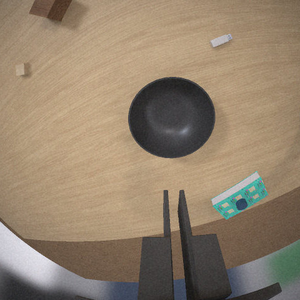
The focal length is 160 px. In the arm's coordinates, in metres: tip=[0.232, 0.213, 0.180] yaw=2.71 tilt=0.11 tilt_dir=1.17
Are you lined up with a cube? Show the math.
Cube: pixel (50, 9)
Where the gripper would land: (163, 104)
Gap right in the picture ≈ -0.211 m
Gap up in the picture ≈ 0.230 m
Picture right, in the arm's axes = (cos(yaw), sin(yaw)) = (cos(2.71), sin(2.71)) = (-0.908, 0.418)
Picture up, in the arm's axes = (-sin(yaw), cos(yaw)) = (-0.418, -0.908)
Move = gap right × picture right + gap up × picture up = -0.211 × (-0.908, 0.418) + 0.230 × (-0.418, -0.908) = (0.095, -0.297) m
New position = tip + move = (0.232, 0.213) + (0.095, -0.297) = (0.327, -0.084) m
Length of the move = √(0.095² + (-0.297)²) = 0.312 m
Lined up (within 0.02 m)? 0.312 ≥ 0.02, so no
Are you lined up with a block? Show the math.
Block: pixel (22, 68)
Where the gripper would land: (163, 104)
Gap right in the picture ≈ -0.340 m
Gap up in the picture ≈ 0.127 m
Picture right, in the arm's axes = (cos(yaw), sin(yaw)) = (cos(2.71), sin(2.71)) = (-0.908, 0.418)
Picture up, in the arm's axes = (-sin(yaw), cos(yaw)) = (-0.418, -0.908)
Move = gap right × picture right + gap up × picture up = -0.340 × (-0.908, 0.418) + 0.127 × (-0.418, -0.908) = (0.256, -0.257) m
New position = tip + move = (0.232, 0.213) + (0.256, -0.257) = (0.488, -0.044) m
Length of the move = √(0.256² + (-0.257)²) = 0.363 m
Lined up (within 0.02 m)? 0.363 ≥ 0.02, so no
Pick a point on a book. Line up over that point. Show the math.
Book: pixel (239, 191)
Where the gripper would land: (163, 104)
Gap right in the picture ≈ 0.236 m
Gap up in the picture ≈ -0.251 m
Picture right, in the arm's axes = (cos(yaw), sin(yaw)) = (cos(2.71), sin(2.71)) = (-0.908, 0.418)
Picture up, in the arm's axes = (-sin(yaw), cos(yaw)) = (-0.418, -0.908)
Move = gap right × picture right + gap up × picture up = 0.236 × (-0.908, 0.418) + (-0.251) × (-0.418, -0.908) = (-0.109, 0.327) m
New position = tip + move = (0.232, 0.213) + (-0.109, 0.327) = (0.123, 0.540) m
Length of the move = √((-0.109)² + 0.327²) = 0.345 m
Lined up before moving (within 0.02 m)? 0.345 ≥ 0.02, so no
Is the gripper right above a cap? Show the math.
Cap: pixel (241, 204)
Where the gripper would land: (163, 104)
Gap right in the picture ≈ 0.252 m
Gap up in the picture ≈ -0.292 m
Picture right, in the arm's axes = (cos(yaw), sin(yaw)) = (cos(2.71), sin(2.71)) = (-0.908, 0.418)
Picture up, in the arm's axes = (-sin(yaw), cos(yaw)) = (-0.418, -0.908)
Move = gap right × picture right + gap up × picture up = 0.252 × (-0.908, 0.418) + (-0.292) × (-0.418, -0.908) = (-0.107, 0.370) m
New position = tip + move = (0.232, 0.213) + (-0.107, 0.370) = (0.125, 0.583) m
Length of the move = √((-0.107)² + 0.370²) = 0.385 m
Lined up (within 0.02 m)? 0.385 ≥ 0.02, so no
